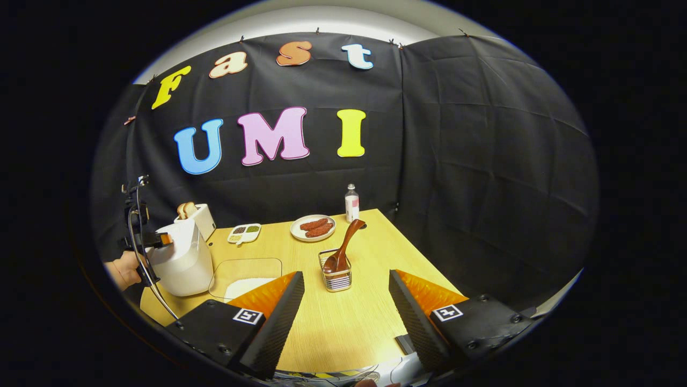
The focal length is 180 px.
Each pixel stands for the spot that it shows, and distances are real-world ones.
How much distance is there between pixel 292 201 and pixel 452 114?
3.278ft

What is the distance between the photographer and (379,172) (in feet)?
3.29

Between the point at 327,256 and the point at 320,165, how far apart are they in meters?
0.57

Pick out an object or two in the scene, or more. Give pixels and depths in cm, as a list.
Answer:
- chopstick holder (336, 277): 39.2 cm

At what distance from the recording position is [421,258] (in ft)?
1.63

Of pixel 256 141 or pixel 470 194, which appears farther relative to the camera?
pixel 256 141

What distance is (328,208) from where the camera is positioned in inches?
38.62

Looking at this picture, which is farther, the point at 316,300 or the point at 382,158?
the point at 382,158

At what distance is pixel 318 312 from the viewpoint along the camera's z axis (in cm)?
33.4

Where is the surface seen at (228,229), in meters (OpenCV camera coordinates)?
(-0.601, 0.190, 0.744)

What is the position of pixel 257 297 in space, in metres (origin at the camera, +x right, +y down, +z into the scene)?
(-0.058, 0.076, 0.087)

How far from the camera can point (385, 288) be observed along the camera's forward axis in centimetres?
40.0

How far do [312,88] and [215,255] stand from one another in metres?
1.01

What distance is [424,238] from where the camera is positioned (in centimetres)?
95.2

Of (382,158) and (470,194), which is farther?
(382,158)

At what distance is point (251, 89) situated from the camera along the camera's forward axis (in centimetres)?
62.8

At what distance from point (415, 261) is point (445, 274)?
0.59m

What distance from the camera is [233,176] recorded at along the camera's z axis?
76.4 centimetres
